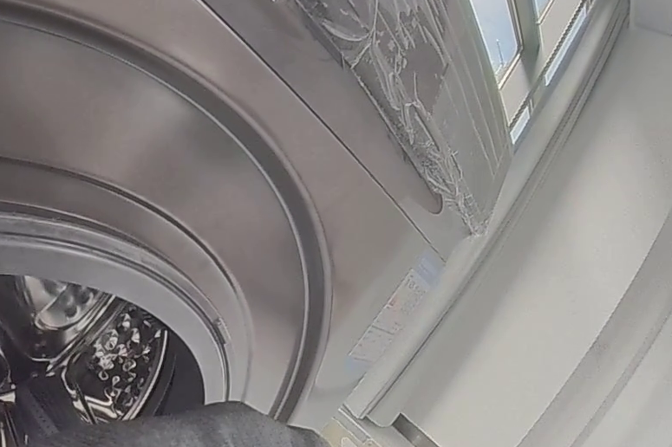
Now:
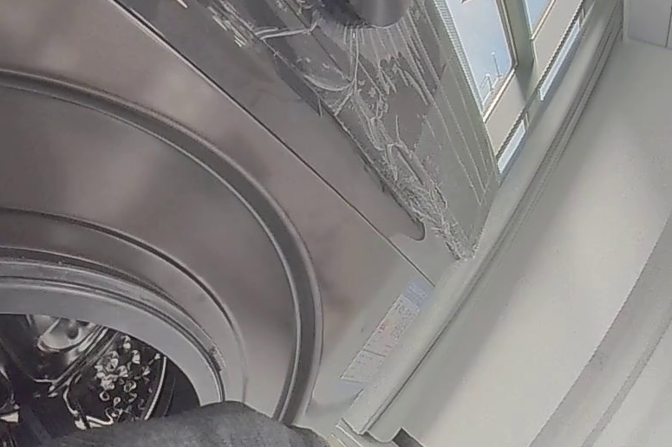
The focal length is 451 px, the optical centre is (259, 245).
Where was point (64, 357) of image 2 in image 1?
[62, 335]
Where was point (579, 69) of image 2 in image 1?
[585, 55]
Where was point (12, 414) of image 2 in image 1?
[9, 394]
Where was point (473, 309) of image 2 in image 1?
[475, 295]
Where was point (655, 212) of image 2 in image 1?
[658, 201]
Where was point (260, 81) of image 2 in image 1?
[274, 25]
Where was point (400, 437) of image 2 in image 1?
[399, 422]
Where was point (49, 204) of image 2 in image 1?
[49, 154]
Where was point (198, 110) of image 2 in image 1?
[209, 55]
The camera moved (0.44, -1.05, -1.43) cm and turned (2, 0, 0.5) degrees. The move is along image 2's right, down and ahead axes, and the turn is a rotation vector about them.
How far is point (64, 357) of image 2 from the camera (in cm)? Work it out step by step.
Same point in image 1: (62, 335)
Lens distortion: too large to triangulate
Depth ~ 56.1 cm
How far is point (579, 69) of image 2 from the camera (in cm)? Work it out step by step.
Same point in image 1: (585, 55)
Lens distortion: too large to triangulate
Depth ~ 193.3 cm
